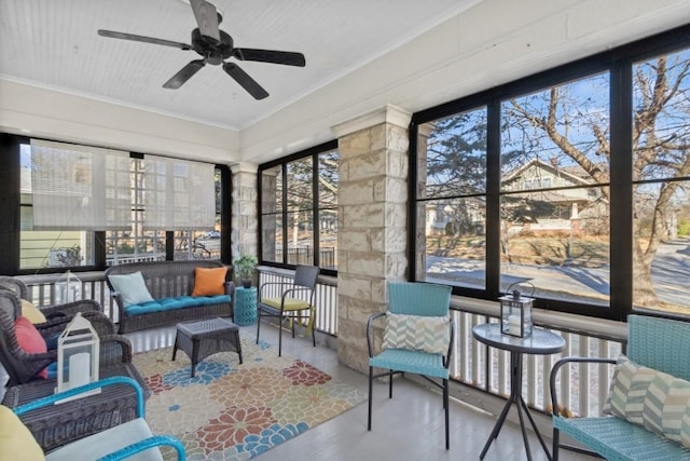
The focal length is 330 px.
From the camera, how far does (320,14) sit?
8.37 feet

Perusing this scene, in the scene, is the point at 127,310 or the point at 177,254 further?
the point at 177,254

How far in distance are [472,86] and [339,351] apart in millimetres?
2738

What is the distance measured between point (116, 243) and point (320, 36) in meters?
3.95

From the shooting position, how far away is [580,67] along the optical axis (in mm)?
2215

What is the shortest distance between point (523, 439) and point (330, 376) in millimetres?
1637

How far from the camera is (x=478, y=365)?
2.65 metres

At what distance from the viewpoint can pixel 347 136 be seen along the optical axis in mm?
3395

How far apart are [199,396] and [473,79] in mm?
3284

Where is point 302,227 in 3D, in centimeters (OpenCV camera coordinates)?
(-61, -5, 470)

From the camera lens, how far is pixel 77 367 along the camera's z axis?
168 cm

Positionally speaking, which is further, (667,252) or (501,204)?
(501,204)

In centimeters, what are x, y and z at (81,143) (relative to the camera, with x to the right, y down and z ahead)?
(-338, -112, 423)

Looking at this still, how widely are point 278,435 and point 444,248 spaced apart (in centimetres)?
198

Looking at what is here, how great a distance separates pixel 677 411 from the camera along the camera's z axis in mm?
1378

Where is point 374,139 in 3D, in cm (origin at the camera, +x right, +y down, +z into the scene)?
(28, -85, 309)

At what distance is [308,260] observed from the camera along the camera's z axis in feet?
15.0

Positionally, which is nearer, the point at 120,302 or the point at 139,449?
the point at 139,449

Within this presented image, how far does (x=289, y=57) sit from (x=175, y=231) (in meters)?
3.77

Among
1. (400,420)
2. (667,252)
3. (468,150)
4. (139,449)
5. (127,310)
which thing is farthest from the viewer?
(127,310)

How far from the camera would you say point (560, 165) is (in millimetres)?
2350

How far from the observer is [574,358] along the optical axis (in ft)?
5.66

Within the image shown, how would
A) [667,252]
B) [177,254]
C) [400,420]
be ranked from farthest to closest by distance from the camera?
[177,254]
[400,420]
[667,252]
